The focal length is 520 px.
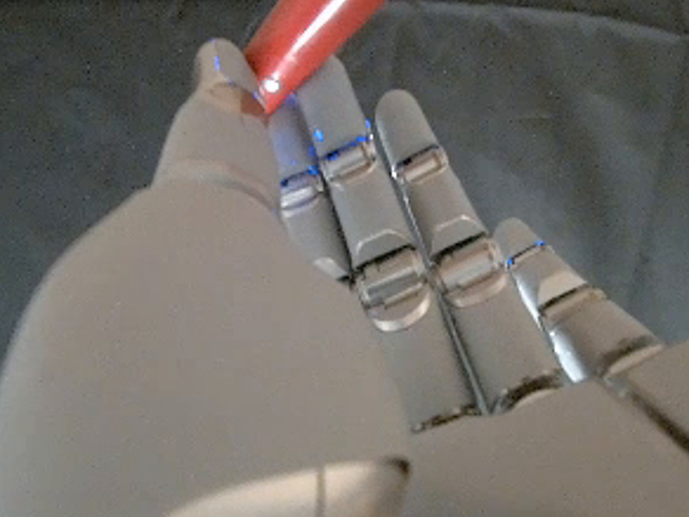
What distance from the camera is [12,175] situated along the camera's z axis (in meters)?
0.691

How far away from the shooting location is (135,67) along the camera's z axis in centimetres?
61.7

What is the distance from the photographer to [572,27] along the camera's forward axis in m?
0.520

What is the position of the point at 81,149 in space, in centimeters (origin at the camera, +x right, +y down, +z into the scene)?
(-31.5, -11.8, 66.0)

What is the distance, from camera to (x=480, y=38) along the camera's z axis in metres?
0.538

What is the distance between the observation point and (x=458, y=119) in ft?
1.841

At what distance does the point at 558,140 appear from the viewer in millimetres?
547

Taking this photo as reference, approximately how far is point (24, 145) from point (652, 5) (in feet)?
2.353

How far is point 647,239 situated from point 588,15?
0.223m

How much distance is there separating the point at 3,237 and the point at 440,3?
0.614 metres

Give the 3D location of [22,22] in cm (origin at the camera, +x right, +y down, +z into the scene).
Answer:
(-36.2, -24.3, 63.0)

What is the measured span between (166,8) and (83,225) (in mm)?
269

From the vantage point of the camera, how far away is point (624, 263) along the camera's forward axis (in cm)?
56.3

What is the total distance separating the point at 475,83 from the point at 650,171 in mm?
202

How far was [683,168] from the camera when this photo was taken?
53.4 cm

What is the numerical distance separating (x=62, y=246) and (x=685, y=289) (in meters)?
0.758

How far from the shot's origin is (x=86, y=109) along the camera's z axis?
25.34 inches

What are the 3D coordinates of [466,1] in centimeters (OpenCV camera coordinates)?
(12.3, -23.5, 53.2)
